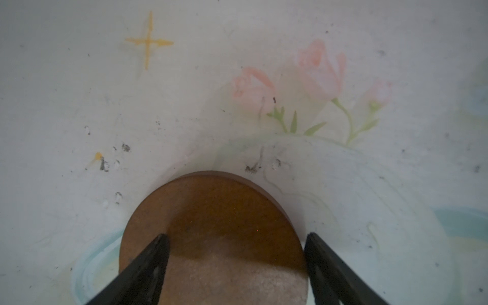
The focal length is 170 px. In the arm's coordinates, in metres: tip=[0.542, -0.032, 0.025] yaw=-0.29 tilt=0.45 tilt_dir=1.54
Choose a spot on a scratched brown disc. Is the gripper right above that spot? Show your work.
Scratched brown disc: pixel (236, 261)
Going straight down, the gripper lands at: (236, 246)
Error right in the picture: about 0.001 m
Error up in the picture: about -0.004 m
Picture right, in the arm's axes = (cos(yaw), sin(yaw)) = (cos(-0.29), sin(-0.29)) = (0.958, -0.286)
Picture up, in the arm's axes = (-sin(yaw), cos(yaw)) = (0.286, 0.958)
Move = error right * picture right + error up * picture up = 0.001 * (0.958, -0.286) + (-0.004) * (0.286, 0.958) = (0.000, -0.004) m
Goal = tip + move = (0.542, -0.032) + (0.000, -0.004) = (0.542, -0.036) m
Distance to move = sqrt(0.000^2 + (-0.004)^2) = 0.004 m
Lined up (within 0.02 m)? 0.004 < 0.02, so yes
